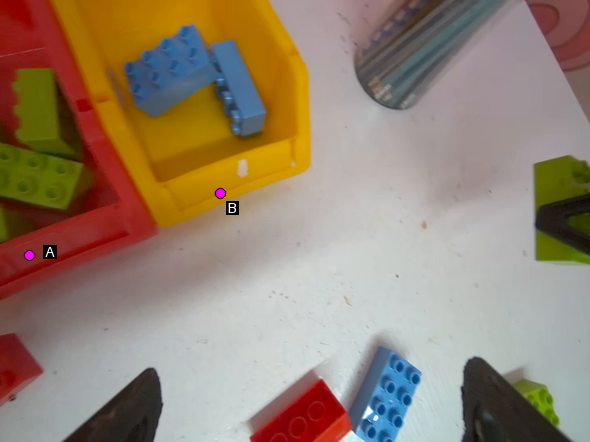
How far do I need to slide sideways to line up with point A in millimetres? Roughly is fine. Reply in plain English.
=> In the left-right direction, point A is displaced from the claw by 143 mm left.
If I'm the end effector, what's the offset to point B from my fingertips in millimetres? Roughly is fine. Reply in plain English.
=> The TCP reaches point B after a tool-frame translation of 46 mm left, 28 mm up and 117 mm forward.
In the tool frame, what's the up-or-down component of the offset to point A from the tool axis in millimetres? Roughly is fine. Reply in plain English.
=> In the gripper's frame, point A sits relative to its pointing line, up or down, at 11 mm up.
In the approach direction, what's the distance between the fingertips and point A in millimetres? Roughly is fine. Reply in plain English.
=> The forward offset of point A from the gripper's fingertips along the gripper's pointing direction is 69 mm.
